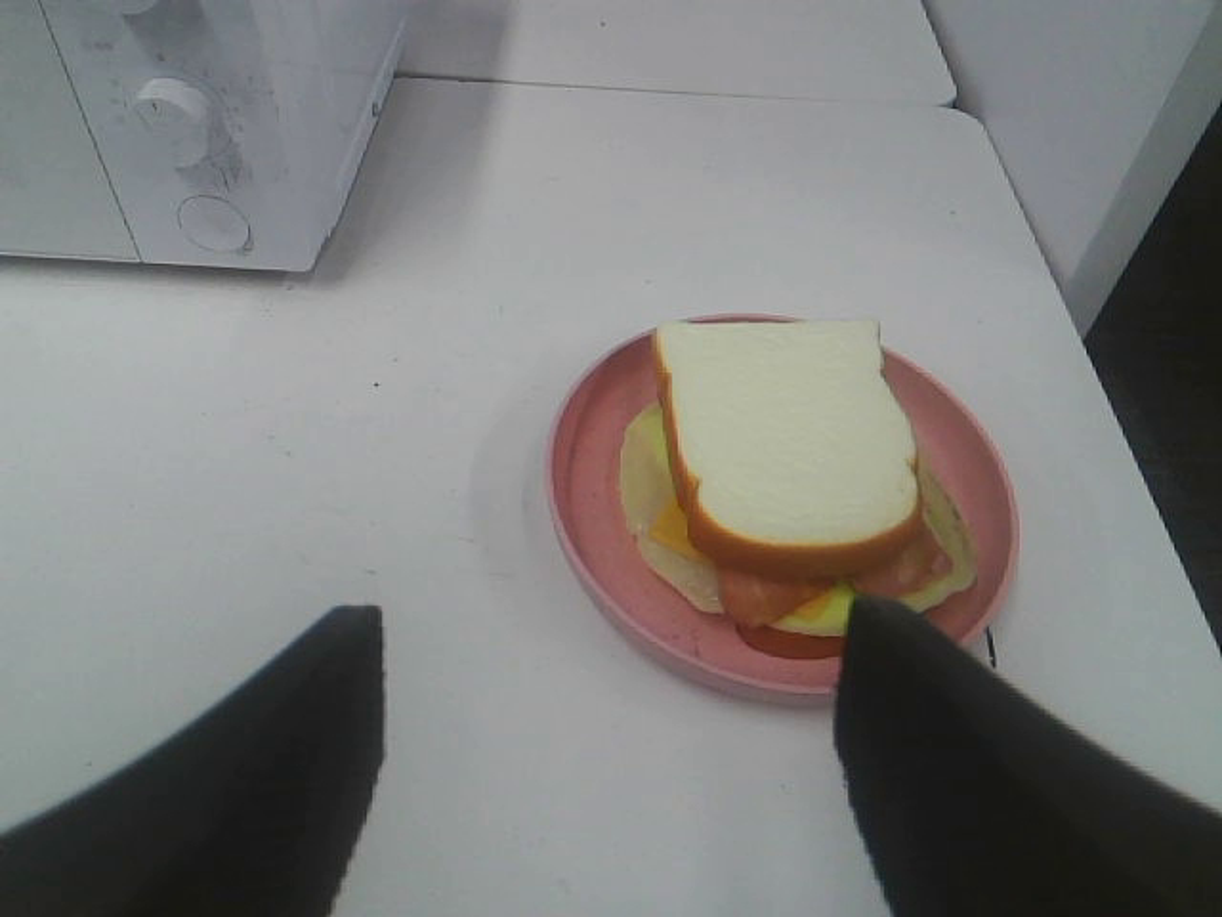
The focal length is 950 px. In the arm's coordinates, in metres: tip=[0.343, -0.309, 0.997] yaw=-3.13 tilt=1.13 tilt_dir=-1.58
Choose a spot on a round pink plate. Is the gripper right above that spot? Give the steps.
Round pink plate: at (592, 497)
Going straight down, the gripper lands: below the image
Offset right in the image ~ 0.009 m
Offset up in the image ~ 0.213 m
Image right, in the arm's axes = (cos(yaw), sin(yaw)) = (cos(-3.13), sin(-3.13)) = (-1.000, -0.012)
Image up, in the arm's axes = (-sin(yaw), cos(yaw)) = (0.012, -1.000)
Move = offset right * image right + offset up * image up = 0.009 * (-1.000, -0.012) + 0.213 * (0.012, -1.000) = (-0.006, -0.213) m
New position = tip + move = (0.343, -0.309) + (-0.006, -0.213) = (0.337, -0.522) m
Distance to move = sqrt((-0.006)**2 + (-0.213)**2) = 0.213 m
Lined up (within 0.02 m)? 0.213 >= 0.02, so no
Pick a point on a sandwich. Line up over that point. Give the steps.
Sandwich: at (783, 430)
Going straight down, the gripper lands: below the image
Offset right in the image ~ 0.085 m
Offset up in the image ~ 0.210 m
Image right, in the arm's axes = (cos(yaw), sin(yaw)) = (cos(-3.13), sin(-3.13)) = (-1.000, -0.012)
Image up, in the arm's axes = (-sin(yaw), cos(yaw)) = (0.012, -1.000)
Move = offset right * image right + offset up * image up = 0.085 * (-1.000, -0.012) + 0.210 * (0.012, -1.000) = (-0.082, -0.211) m
New position = tip + move = (0.343, -0.309) + (-0.082, -0.211) = (0.261, -0.520) m
Distance to move = sqrt((-0.082)**2 + (-0.211)**2) = 0.226 m
Lined up already (within 0.02 m)? 0.226 >= 0.02, so no
